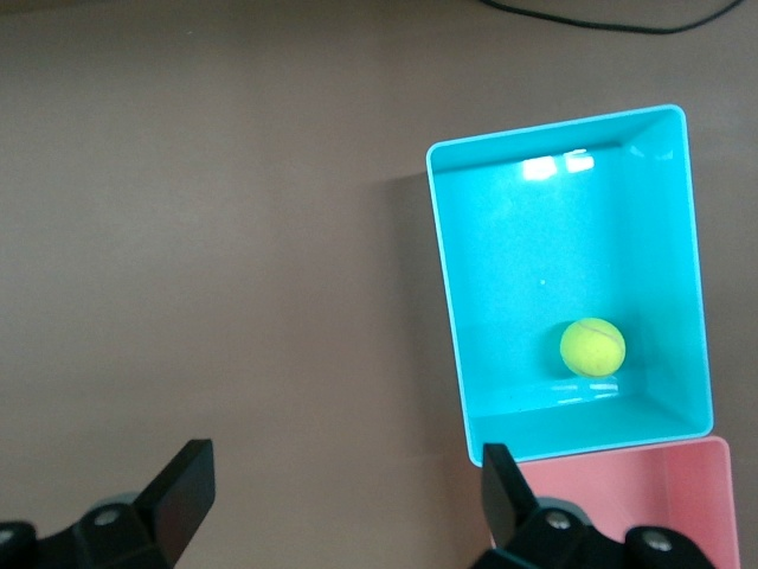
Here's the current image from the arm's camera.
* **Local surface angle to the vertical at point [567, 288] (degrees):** 90
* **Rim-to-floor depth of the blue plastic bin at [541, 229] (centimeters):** 9.3
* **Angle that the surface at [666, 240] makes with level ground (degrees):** 86
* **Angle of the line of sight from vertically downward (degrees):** 6
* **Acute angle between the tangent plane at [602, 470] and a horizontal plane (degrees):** 1
